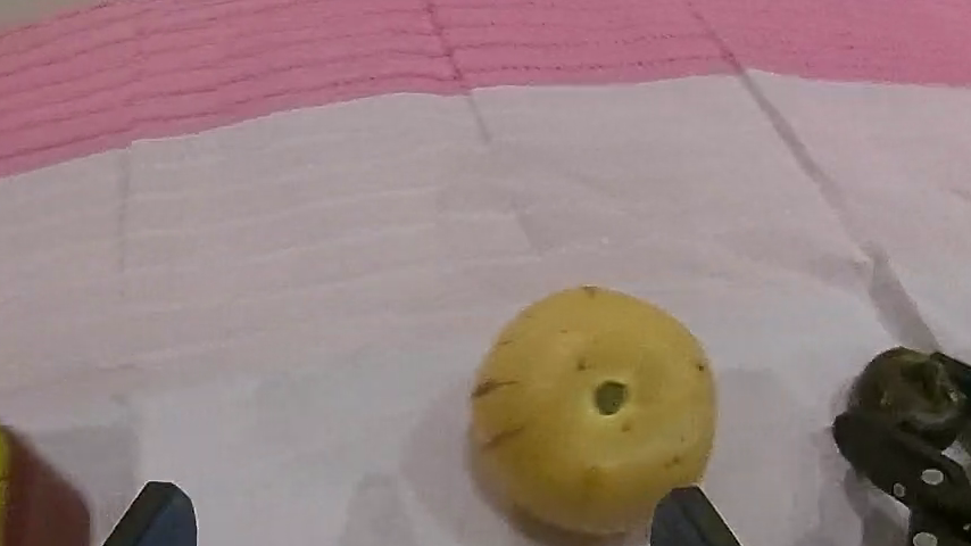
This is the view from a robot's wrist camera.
**Question:** How wide does the small fruit seen at column 590, row 408 measure? Round it.
**Answer:** 0.06 m

**Question:** please estimate depth for the small fruit seen at column 590, row 408
Round it.
**Answer:** 0.17 m

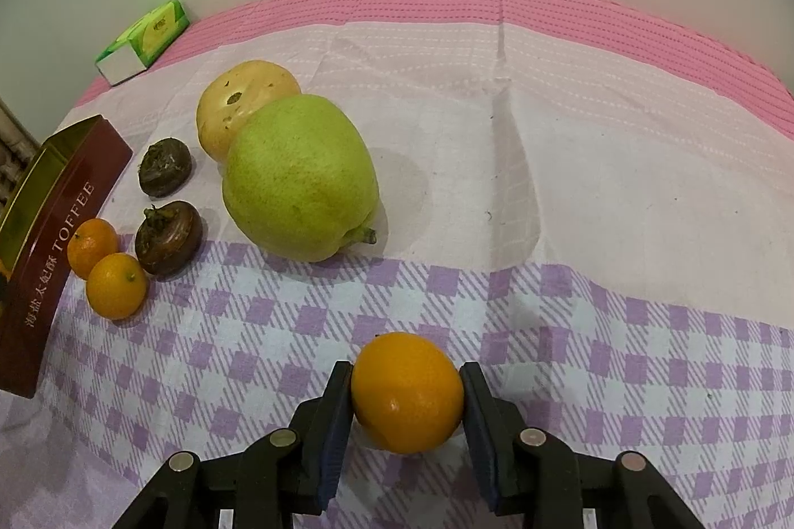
**Question:** How wide does the orange seen at column 406, row 385 measure? Round it.
**Answer:** 0.03 m

**Question:** please estimate depth for the purple-checked cloth seen at column 525, row 156
Round it.
**Answer:** 0.15 m

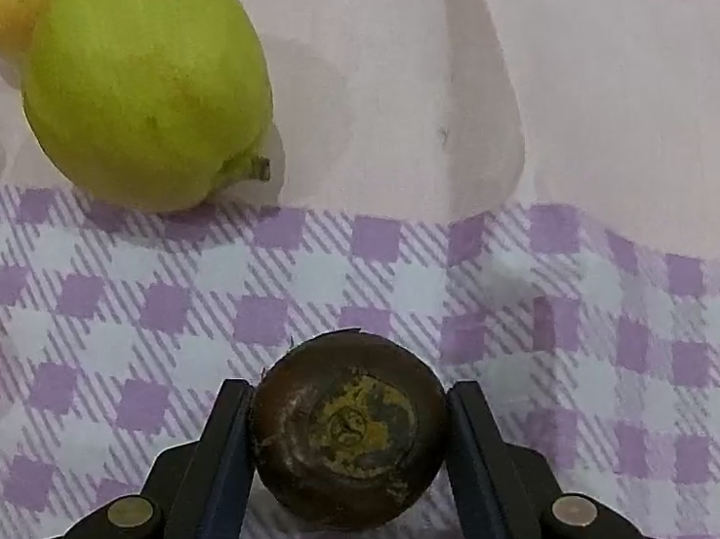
**Question:** How wide does the dark brown round fruit seen at column 349, row 420 measure? Round it.
**Answer:** 0.04 m

**Question:** please estimate depth for the dark brown round fruit seen at column 349, row 420
Round it.
**Answer:** 0.10 m

